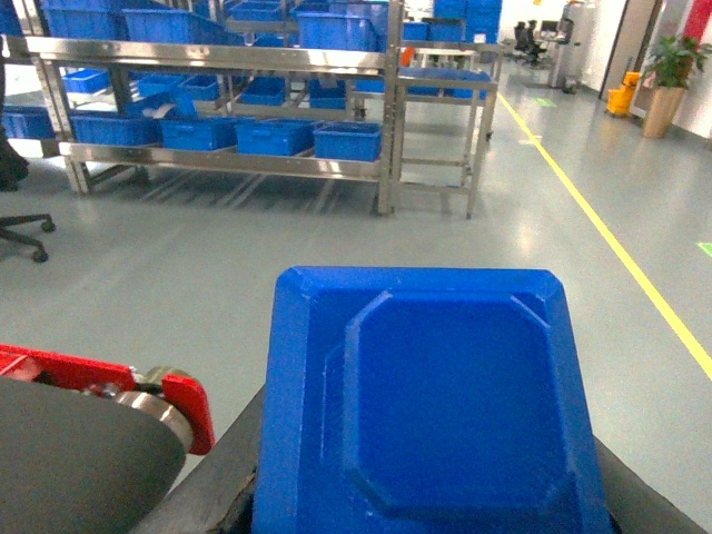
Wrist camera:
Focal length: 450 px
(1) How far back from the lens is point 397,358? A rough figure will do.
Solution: roughly 63 mm
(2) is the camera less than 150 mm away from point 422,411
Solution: yes
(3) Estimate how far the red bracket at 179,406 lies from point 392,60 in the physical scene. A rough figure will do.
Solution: roughly 2255 mm
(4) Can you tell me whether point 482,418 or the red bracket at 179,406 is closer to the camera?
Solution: point 482,418
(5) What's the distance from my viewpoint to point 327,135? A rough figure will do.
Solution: roughly 2436 mm
